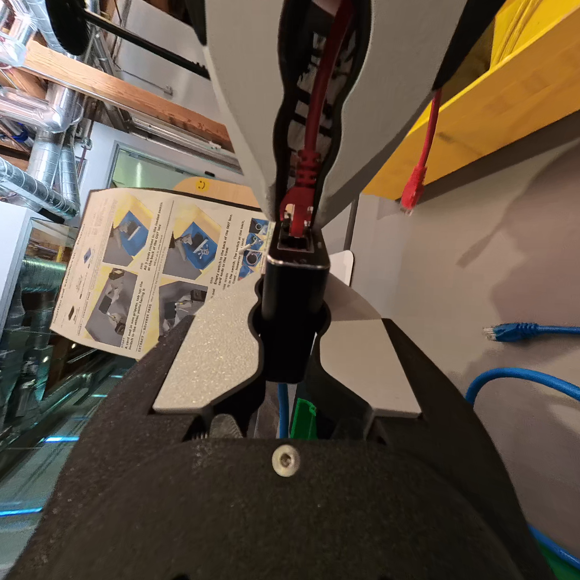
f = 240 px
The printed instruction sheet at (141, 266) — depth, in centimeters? Around 41.1 centimeters.
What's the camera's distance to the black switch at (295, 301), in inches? Maybe 3.3 inches.
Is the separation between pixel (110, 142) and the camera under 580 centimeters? yep
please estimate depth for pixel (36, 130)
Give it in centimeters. About 259.1 centimeters.
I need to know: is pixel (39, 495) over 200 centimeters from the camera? yep
